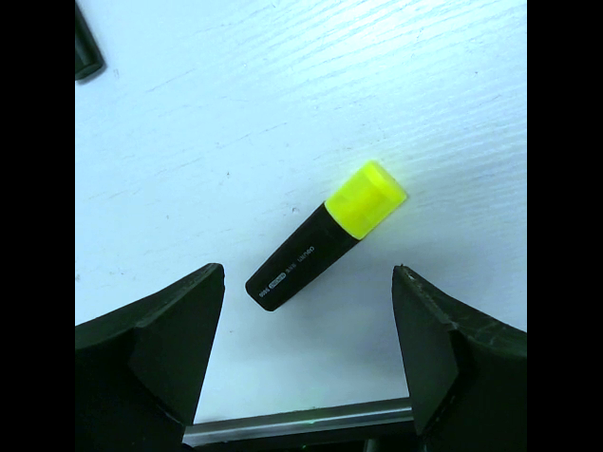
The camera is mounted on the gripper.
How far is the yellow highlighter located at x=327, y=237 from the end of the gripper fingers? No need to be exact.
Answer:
approx. 0.04 m
